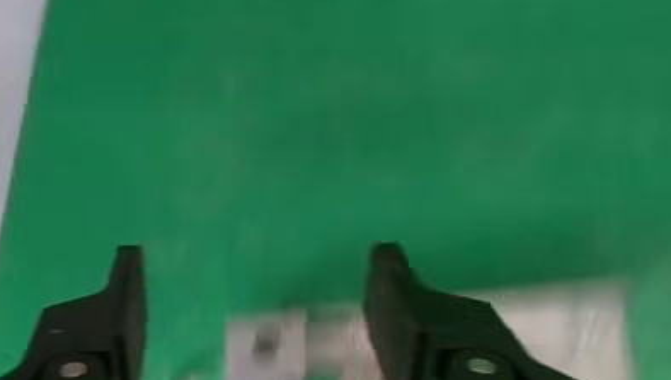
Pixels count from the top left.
The distance between the lens and the spot at <493, 283> is 24 cm.
The distance between the lens and the spot at <160, 58> is 30 cm.
The distance between the lens and the spot at <450, 28> is 28 cm.
The distance between the lens and the spot at <457, 149> is 26 cm.
The distance between the lens and the spot at <571, 287> is 23 cm.
The distance between the lens and the spot at <309, 137> is 27 cm.
Looking through the camera, the spot at <222, 237> is about 26 cm away.
